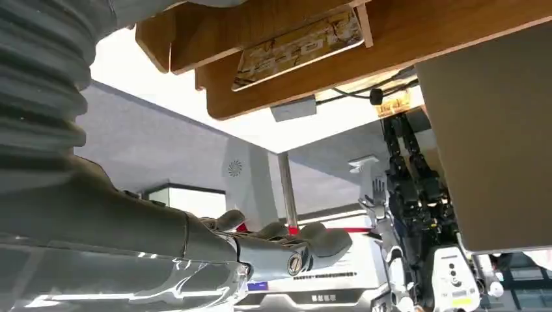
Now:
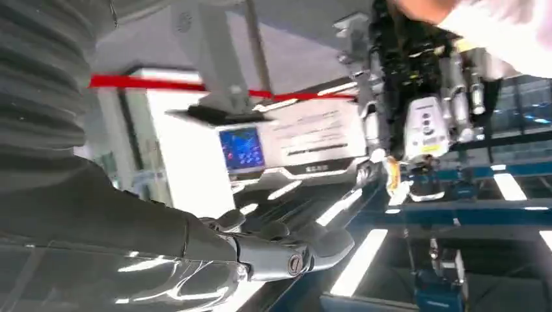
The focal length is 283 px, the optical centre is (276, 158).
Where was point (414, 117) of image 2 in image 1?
[440, 266]
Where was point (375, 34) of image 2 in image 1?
[394, 184]
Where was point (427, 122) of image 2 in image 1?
[453, 273]
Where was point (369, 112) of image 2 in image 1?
[393, 257]
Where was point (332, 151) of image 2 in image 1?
[341, 279]
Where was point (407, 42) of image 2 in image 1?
[424, 192]
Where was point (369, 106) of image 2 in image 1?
[393, 251]
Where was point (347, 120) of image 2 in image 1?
[356, 247]
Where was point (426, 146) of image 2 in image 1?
[457, 299]
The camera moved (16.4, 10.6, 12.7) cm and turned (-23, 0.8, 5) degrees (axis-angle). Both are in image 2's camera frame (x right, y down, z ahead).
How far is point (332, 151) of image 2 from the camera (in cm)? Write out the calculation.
Match in image 1: (341, 279)
Lens distortion: small
Corrected for the turn = (341, 279) rotated by (23, -0.8, -5) degrees = (337, 153)
Parallax in x = 337 - 332 = 5 px, too small to triangulate
Estimated depth ≈ 796.2 cm
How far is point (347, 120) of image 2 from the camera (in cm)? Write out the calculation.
Match in image 1: (356, 247)
Lens distortion: small
Corrected for the turn = (356, 247) rotated by (23, -0.8, -5) degrees = (351, 124)
Parallax in x = 351 - 347 = 4 px, too small to triangulate
Estimated depth ≈ 763.6 cm
